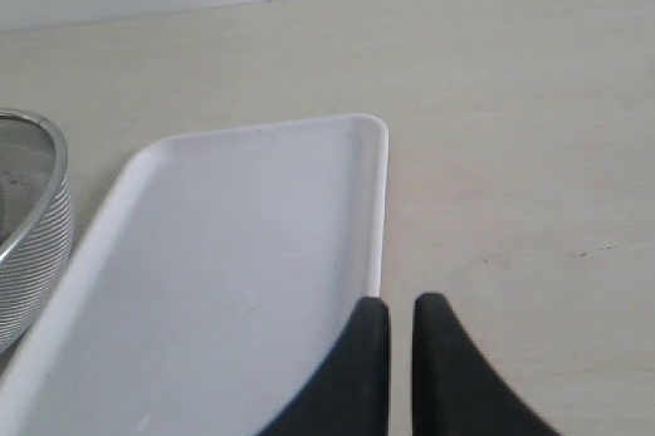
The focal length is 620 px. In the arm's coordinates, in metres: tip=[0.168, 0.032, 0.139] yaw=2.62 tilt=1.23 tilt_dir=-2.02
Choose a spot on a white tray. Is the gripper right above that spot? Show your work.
White tray: pixel (221, 268)
Spot straight below the gripper: below the image
Error right in the image ~ -0.137 m
Error up in the image ~ 0.182 m
Image right, in the arm's axes = (cos(yaw), sin(yaw)) = (cos(2.62), sin(2.62)) = (-0.867, 0.498)
Image up, in the arm's axes = (-sin(yaw), cos(yaw)) = (-0.498, -0.867)
Move = error right * image right + error up * image up = -0.137 * (-0.867, 0.498) + 0.182 * (-0.498, -0.867) = (0.028, -0.226) m
Target = tip + move = (0.168, 0.032) + (0.028, -0.226) = (0.196, -0.194) m
Distance to move = sqrt(0.028**2 + (-0.226)**2) = 0.228 m
Lined up (within 0.02 m)? 0.228 >= 0.02, so no
